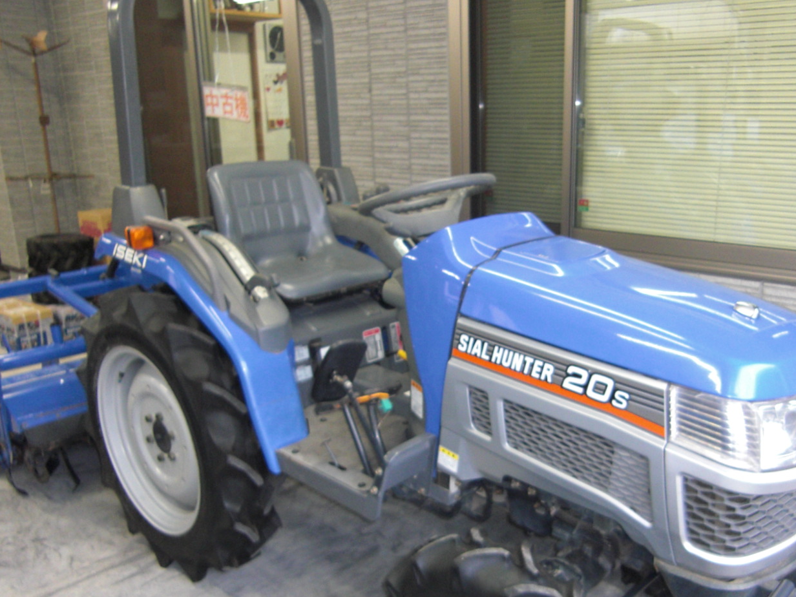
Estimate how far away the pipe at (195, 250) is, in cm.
241.5
